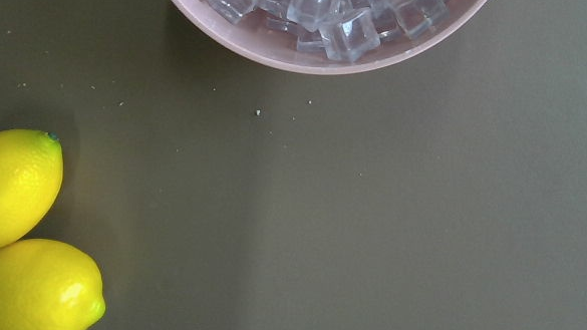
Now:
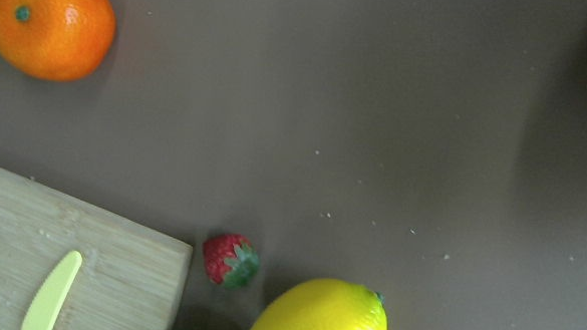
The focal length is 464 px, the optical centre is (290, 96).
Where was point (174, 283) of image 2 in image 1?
out of view
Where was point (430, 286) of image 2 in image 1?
[113, 131]
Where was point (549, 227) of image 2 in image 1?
[196, 67]
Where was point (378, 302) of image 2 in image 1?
[49, 140]
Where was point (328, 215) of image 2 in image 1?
[24, 84]
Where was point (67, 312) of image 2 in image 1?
out of view
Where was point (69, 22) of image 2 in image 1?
out of view
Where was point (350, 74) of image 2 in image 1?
out of view
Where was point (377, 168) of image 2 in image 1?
[60, 38]
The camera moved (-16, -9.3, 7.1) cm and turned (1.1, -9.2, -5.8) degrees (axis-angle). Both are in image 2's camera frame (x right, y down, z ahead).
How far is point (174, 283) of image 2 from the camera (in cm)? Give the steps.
Same point in image 1: out of view, so can't triangulate
Estimated depth ≈ 29.7 cm
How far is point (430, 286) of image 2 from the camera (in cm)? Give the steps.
Same point in image 1: (113, 131)
Lens distortion: small
Without the rotation = (113, 131) rotated by (-1.1, 9.2, 5.8) degrees = (191, 125)
Parallax in x = 191 − 430 = -239 px
Pixels from centre = 191 − 290 = -99 px
Depth = (focal length × move right − pixels from centre × move ahead) ÷ parallax = (464 × (-16) − (-99) × 7.1) ÷ (-239) = (-7424 − (-702.9)) ÷ (-239) = -6721.1 ÷ (-239) = 28.1 cm
